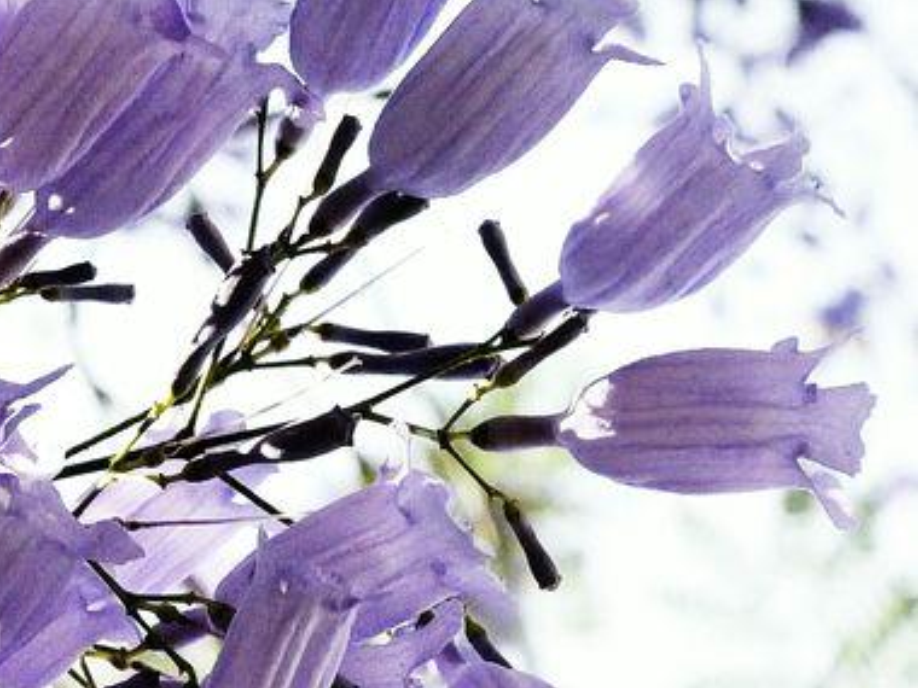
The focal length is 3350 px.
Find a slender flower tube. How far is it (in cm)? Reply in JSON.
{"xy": [709, 423], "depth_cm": 35.3}
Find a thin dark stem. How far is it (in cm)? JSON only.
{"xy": [259, 175], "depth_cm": 38.9}
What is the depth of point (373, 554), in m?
0.330
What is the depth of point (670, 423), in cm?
35.2
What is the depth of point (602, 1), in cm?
36.3
